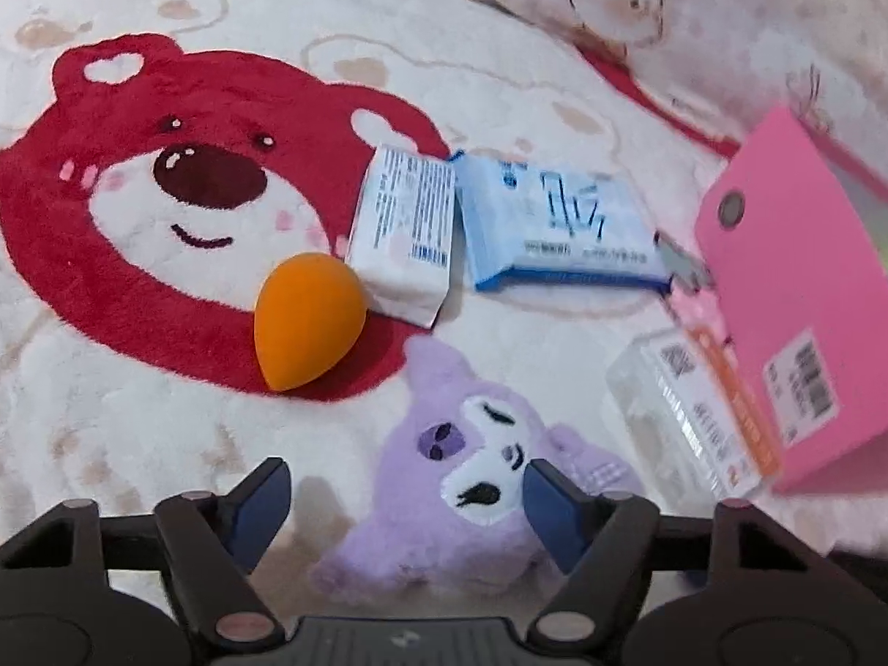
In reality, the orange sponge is 45 mm wide.
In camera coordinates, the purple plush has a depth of 159 mm.
